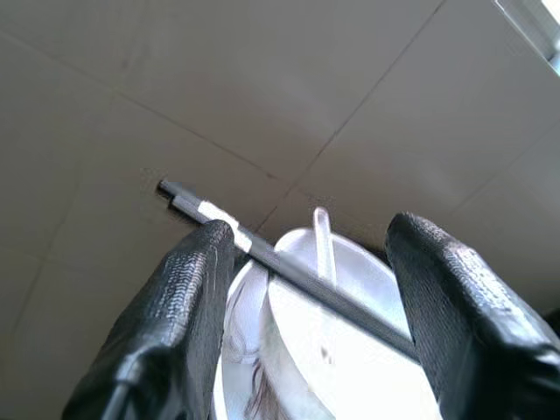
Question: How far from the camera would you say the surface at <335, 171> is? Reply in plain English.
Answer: The surface at <335, 171> appears at a camera distance of 16.4 inches.

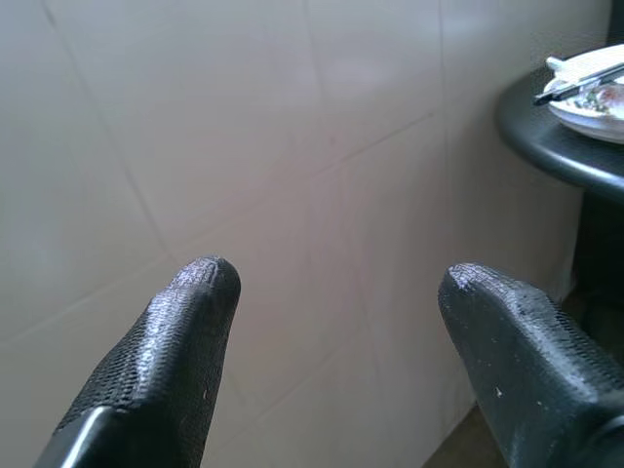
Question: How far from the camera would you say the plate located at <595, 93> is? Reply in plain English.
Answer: The plate located at <595, 93> appears at a camera distance of 13.2 inches.

